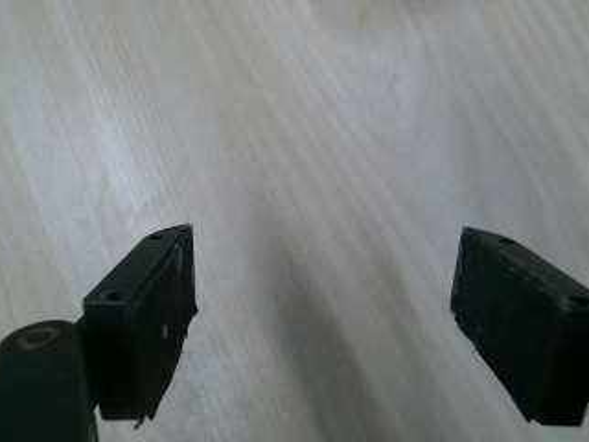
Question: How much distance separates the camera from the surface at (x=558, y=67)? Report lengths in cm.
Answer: 14.0 centimeters

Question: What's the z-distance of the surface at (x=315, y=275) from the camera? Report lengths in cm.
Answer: 13.4 centimeters

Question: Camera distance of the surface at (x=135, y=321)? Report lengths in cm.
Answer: 6.4 centimeters

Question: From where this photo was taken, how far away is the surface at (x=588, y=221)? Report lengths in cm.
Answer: 13.3 centimeters

